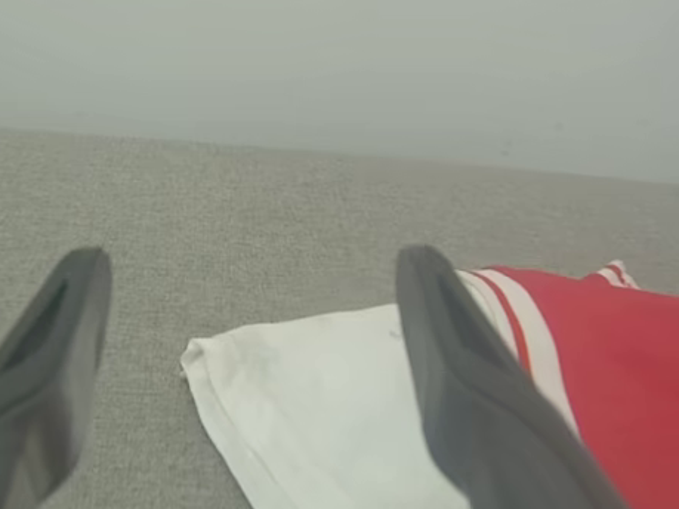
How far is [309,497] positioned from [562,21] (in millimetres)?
476

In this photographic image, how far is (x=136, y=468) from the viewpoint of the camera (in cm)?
21.7

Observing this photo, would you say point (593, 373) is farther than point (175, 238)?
No

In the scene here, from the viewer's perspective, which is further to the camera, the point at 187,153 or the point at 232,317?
the point at 187,153

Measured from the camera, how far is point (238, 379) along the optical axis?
0.244 metres

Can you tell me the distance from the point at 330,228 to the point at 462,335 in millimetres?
263

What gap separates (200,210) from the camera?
34.6cm

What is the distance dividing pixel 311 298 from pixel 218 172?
125 millimetres

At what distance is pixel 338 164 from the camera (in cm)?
42.0

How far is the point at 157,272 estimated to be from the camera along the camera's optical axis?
0.973 feet

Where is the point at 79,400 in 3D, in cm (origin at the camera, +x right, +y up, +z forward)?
(-3.1, -1.7, 8.4)

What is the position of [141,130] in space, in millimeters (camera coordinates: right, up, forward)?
(-162, 101, 573)

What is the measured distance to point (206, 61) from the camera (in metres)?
0.550

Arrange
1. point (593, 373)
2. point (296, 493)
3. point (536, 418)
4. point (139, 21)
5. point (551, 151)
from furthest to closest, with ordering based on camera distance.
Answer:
point (551, 151)
point (139, 21)
point (593, 373)
point (296, 493)
point (536, 418)

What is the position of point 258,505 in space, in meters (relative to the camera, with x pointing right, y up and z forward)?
(-0.024, -0.072, 0.210)

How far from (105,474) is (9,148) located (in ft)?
0.798

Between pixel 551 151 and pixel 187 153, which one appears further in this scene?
pixel 551 151

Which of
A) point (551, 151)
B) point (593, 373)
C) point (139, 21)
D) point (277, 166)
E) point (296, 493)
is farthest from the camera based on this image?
point (551, 151)

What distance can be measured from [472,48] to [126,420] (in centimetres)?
44.3

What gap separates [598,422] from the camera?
0.251m

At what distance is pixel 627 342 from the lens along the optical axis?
27.6cm

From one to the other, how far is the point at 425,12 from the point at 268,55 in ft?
0.410

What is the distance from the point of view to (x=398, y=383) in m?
0.256
